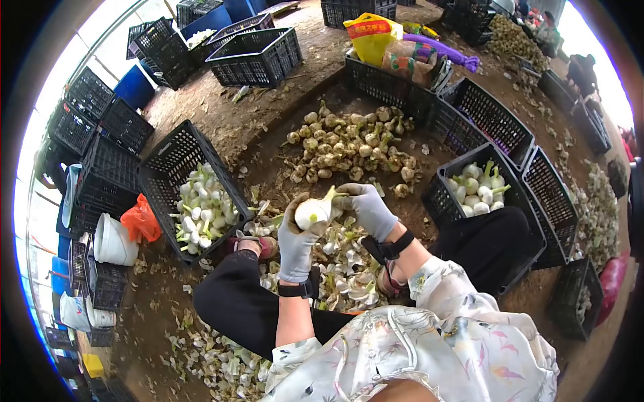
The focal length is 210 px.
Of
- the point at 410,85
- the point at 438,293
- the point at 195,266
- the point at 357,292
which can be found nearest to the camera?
the point at 438,293

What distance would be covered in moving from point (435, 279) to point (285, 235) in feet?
0.900

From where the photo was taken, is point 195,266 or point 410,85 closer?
point 410,85

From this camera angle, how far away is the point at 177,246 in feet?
1.864

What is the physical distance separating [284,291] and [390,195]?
59.5 centimetres

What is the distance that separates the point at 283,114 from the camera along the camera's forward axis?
0.851 metres

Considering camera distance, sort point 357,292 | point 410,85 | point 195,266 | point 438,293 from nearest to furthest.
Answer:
point 438,293, point 357,292, point 410,85, point 195,266

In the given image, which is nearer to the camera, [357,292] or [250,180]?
[357,292]

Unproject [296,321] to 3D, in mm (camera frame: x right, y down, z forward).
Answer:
(-62, 206, 338)

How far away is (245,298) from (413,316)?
318 mm

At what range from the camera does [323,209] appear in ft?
1.219

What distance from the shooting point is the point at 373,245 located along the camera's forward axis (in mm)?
408

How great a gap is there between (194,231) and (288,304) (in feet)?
1.604

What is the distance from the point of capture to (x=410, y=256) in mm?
344

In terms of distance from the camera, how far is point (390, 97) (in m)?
0.829

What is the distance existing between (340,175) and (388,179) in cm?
20.7

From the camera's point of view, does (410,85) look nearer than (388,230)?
No

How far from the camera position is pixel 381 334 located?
0.255m

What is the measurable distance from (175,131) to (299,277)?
0.638 meters

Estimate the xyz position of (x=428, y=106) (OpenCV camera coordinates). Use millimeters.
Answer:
(415, -442, 729)

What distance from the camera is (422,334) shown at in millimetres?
221

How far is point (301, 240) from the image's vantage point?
34.4 cm

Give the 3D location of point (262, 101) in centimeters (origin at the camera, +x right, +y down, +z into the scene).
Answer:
(-32.8, -52.3, 86.1)
